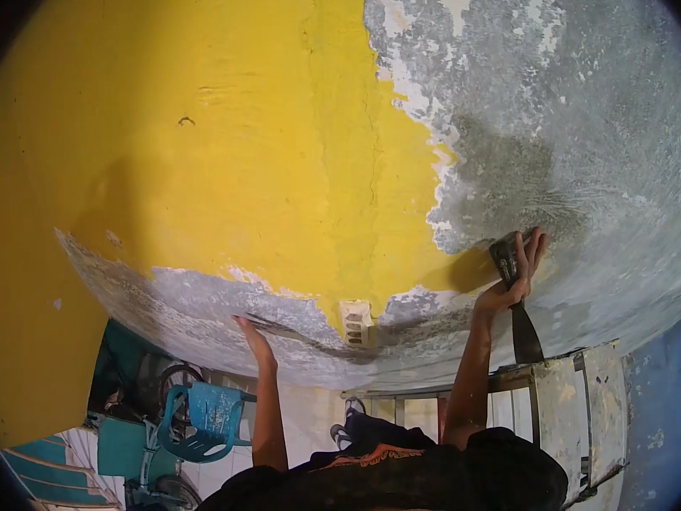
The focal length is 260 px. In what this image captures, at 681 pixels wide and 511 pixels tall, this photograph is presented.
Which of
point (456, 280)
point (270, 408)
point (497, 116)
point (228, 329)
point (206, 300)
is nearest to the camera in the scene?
point (497, 116)

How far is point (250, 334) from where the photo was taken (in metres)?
0.556

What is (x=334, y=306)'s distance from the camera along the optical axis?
1.671ft

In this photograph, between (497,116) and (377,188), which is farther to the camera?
(377,188)

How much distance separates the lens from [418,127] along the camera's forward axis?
0.208 metres

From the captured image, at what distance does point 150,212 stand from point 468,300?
0.583 m

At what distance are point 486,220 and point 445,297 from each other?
210mm

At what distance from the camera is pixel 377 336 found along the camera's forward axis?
644 millimetres

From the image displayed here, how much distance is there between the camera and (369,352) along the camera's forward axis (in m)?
0.773

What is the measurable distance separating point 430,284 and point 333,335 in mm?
338

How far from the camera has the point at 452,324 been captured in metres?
0.557

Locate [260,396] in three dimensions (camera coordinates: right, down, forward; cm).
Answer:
(-16.9, 29.3, 47.3)

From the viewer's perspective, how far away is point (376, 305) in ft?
1.630

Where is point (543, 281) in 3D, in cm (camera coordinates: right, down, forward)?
(38.3, 4.6, 38.5)

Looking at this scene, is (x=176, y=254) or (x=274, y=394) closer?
(x=176, y=254)

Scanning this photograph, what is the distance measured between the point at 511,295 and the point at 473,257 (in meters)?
0.086

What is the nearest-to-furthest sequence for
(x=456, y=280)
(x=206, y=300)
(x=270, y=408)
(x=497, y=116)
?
(x=497, y=116) < (x=456, y=280) < (x=270, y=408) < (x=206, y=300)

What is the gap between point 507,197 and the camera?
0.838 feet

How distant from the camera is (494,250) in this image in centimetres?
31.0

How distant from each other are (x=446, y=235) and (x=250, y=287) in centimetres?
36.7

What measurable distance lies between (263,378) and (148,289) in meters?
0.424

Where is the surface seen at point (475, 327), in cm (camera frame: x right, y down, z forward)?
(21.0, 11.3, 36.1)

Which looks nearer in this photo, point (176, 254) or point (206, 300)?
point (176, 254)
